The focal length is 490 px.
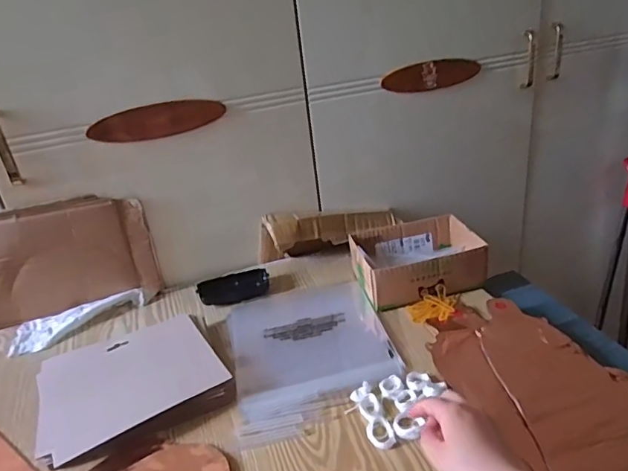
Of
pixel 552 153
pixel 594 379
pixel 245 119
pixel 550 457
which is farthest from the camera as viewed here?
pixel 552 153

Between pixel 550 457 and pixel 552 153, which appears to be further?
pixel 552 153

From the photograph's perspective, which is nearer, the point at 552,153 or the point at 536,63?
the point at 536,63

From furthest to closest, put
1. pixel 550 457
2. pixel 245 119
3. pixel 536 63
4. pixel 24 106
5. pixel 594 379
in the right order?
pixel 536 63 → pixel 245 119 → pixel 24 106 → pixel 594 379 → pixel 550 457

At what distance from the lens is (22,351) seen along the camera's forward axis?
29.28 inches

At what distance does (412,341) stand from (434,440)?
21.6cm

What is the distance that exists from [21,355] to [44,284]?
4.33 inches

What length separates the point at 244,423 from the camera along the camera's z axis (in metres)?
0.57

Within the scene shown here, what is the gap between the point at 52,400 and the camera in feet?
1.99

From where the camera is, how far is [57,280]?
799 mm

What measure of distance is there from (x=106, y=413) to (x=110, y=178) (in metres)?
0.35

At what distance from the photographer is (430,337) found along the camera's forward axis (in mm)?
648

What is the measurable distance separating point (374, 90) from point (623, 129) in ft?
2.08

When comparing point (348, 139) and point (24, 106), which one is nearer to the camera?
point (24, 106)

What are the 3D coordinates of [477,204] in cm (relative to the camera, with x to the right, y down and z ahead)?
(34.9, -6.7, 103.0)

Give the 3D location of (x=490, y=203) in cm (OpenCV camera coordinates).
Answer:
(38.1, -6.9, 103.8)

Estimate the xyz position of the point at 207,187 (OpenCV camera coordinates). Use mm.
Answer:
(-175, -81, 833)

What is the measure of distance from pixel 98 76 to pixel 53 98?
0.07m

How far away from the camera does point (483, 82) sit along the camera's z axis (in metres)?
0.91

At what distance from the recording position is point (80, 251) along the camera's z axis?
31.18 inches

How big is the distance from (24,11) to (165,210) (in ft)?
1.07

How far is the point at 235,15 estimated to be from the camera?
75.4 centimetres

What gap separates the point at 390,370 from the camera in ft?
2.03
